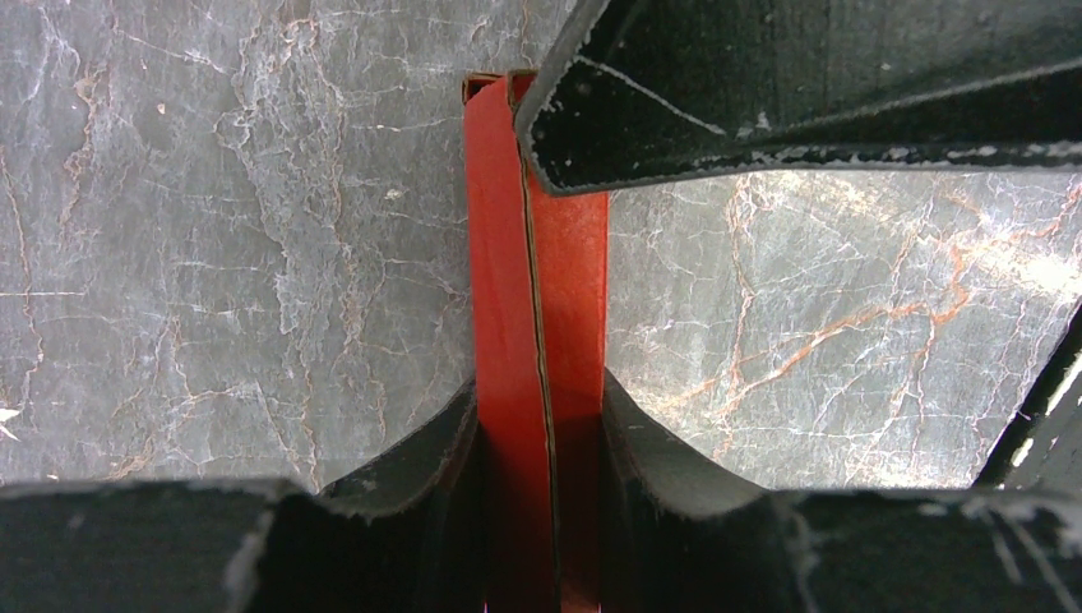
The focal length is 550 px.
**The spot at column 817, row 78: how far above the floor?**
11.7 cm

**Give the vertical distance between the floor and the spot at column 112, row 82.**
0.0 cm

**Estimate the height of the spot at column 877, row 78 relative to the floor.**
11.8 cm

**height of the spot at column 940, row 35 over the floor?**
12.1 cm

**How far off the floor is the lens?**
17.7 cm

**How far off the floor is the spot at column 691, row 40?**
11.7 cm

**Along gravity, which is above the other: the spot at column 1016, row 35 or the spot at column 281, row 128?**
The spot at column 1016, row 35

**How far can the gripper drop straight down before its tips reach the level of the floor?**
3.6 cm

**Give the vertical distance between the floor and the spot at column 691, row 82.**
11.4 cm

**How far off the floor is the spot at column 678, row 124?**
11.1 cm

